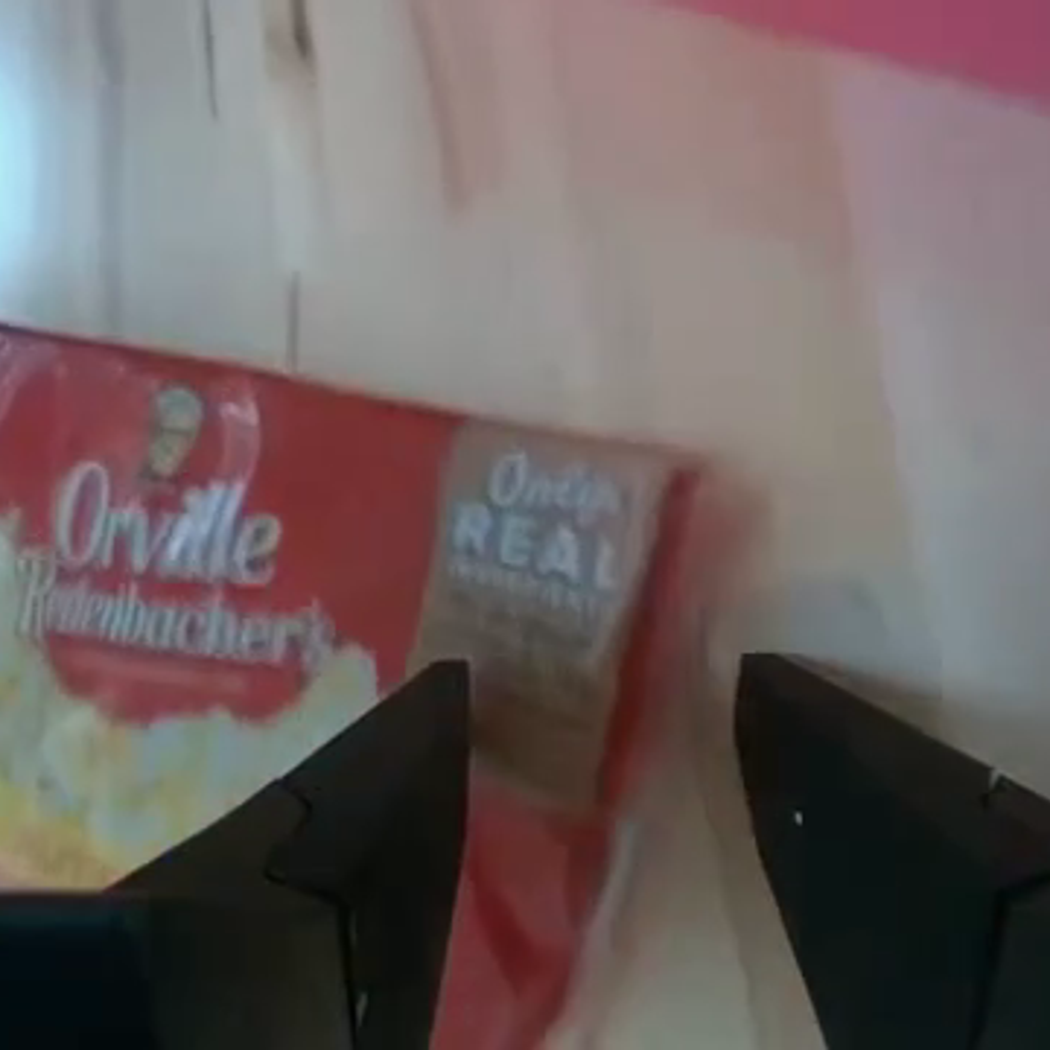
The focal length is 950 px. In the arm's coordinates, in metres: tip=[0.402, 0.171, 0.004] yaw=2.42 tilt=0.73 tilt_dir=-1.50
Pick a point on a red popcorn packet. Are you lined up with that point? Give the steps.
Red popcorn packet: pixel (220, 657)
Where the gripper would land if lowered straight down: (641, 696)
Error right in the picture: about -0.066 m
Error up in the picture: about 0.005 m
Picture right, in the arm's axes = (cos(yaw), sin(yaw)) = (cos(2.42), sin(2.42)) = (-0.751, 0.661)
Picture up, in the arm's axes = (-sin(yaw), cos(yaw)) = (-0.661, -0.751)
Move = error right * picture right + error up * picture up = -0.066 * (-0.751, 0.661) + 0.005 * (-0.661, -0.751) = (0.046, -0.047) m
Goal = tip + move = (0.402, 0.171) + (0.046, -0.047) = (0.448, 0.124) m
Distance to move = sqrt(0.046^2 + (-0.047)^2) = 0.066 m
Lined up (within 0.02 m)? 0.066 >= 0.02, so no
